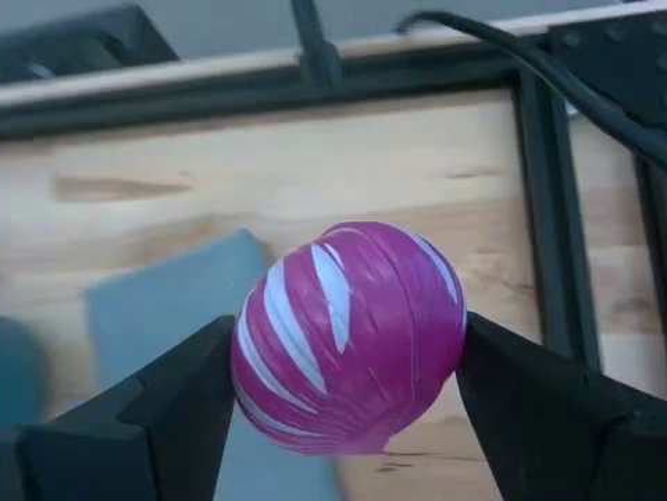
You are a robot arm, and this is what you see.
Q1. Does the magenta ball fit in 30 millimeters of space side to side? True or false?
A1. False

Q2. In this image, which is closer: the grey slab or the magenta ball?
A2. The magenta ball

Q3. What's the camera's distance to the bench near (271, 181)?
A3. About 273 millimeters

